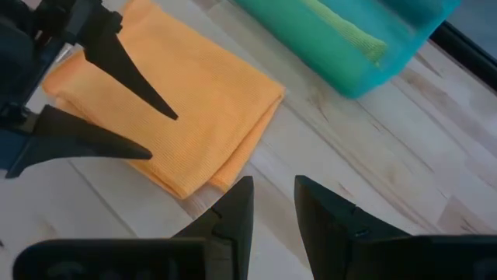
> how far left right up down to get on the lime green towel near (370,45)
Go 11.5 centimeters right and 5.7 centimeters up.
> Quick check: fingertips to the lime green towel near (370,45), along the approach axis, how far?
That'd be 18.4 centimeters.
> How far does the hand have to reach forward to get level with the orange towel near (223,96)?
Approximately 18.6 centimeters.
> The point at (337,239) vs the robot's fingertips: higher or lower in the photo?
The point at (337,239) is lower in the photo.
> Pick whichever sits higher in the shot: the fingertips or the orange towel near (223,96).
The orange towel near (223,96) is higher in the shot.
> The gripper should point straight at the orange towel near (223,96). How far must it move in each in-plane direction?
Shift it 4.0 centimeters left and 0.3 centimeters up.
